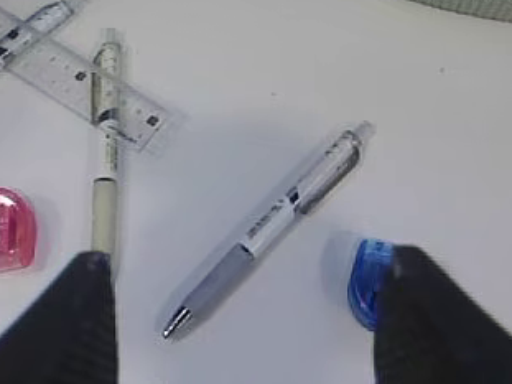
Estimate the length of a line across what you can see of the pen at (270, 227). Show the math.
Physical size ≈ 15.2 cm
Edges: (162, 336), (371, 127)
Apparent size = √((371 − 162)² + (336 − 127)²) = 296 px
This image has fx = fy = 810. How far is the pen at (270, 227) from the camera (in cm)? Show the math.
Depth = focal length × physical size / apparent size = 810 × 15.2 / 296 = 41.6 cm
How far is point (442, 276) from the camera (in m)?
0.11
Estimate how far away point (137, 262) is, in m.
0.40
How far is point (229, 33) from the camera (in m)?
0.47
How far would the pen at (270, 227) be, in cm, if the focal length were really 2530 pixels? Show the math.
Depth = focal length × physical size / apparent size = 2530 × 15.2 / 296 = 129.9 cm
